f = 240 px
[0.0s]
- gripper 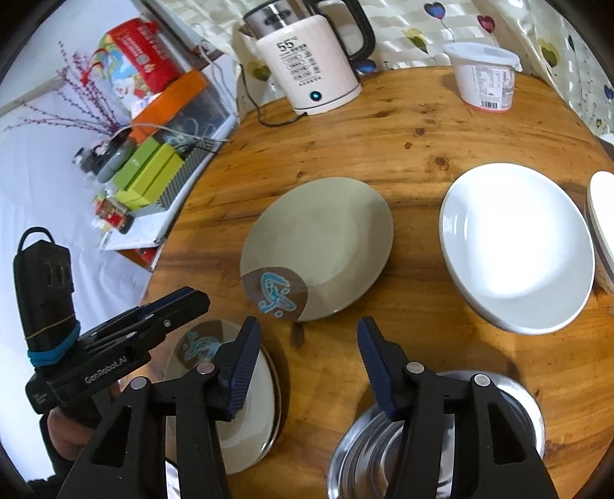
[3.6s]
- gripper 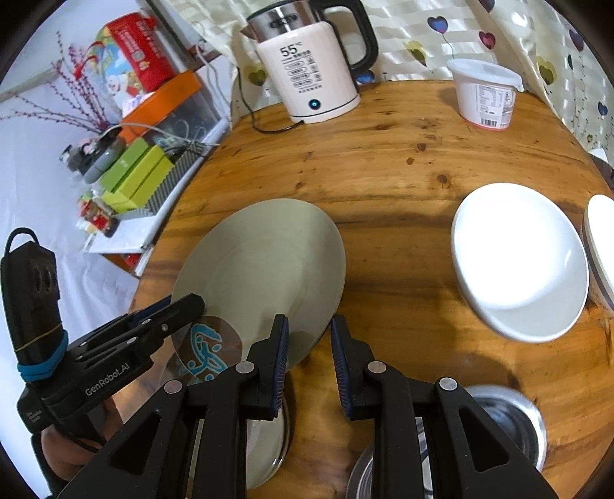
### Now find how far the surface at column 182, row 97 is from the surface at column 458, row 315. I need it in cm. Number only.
72.4

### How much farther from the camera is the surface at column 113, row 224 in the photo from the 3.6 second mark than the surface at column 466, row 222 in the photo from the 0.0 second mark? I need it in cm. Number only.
41.8

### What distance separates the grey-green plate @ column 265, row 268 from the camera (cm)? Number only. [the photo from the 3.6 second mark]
15.9

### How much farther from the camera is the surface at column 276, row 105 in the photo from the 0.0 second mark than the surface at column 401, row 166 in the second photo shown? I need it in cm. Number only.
24.6

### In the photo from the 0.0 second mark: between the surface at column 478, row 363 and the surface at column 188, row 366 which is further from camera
surface at column 188, row 366

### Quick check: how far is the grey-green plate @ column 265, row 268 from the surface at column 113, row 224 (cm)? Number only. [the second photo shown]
68.6

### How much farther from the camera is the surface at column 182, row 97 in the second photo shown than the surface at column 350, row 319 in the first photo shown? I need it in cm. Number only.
28.0

